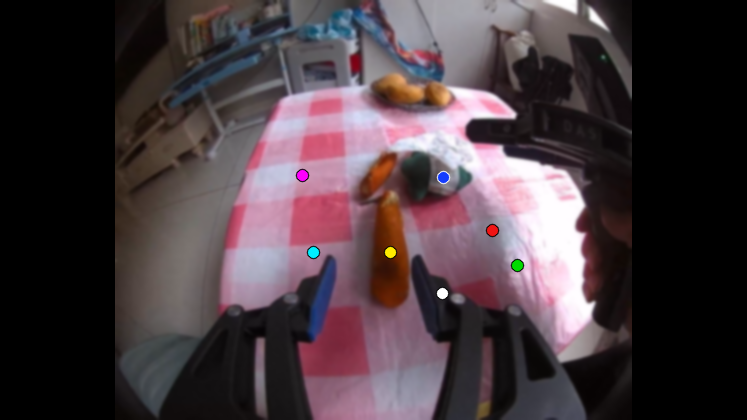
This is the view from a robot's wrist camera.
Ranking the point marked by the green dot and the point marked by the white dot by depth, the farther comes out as the point marked by the green dot.
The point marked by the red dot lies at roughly 16.5 cm from the camera.
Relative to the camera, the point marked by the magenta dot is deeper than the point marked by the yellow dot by 6.8 cm.
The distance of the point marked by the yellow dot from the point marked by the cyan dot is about 6.3 cm.
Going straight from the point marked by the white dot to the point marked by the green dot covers 11.9 cm.
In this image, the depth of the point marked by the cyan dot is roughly 15.5 cm.
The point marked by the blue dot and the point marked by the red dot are 7.0 cm apart.
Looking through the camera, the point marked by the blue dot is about 17.3 cm away.
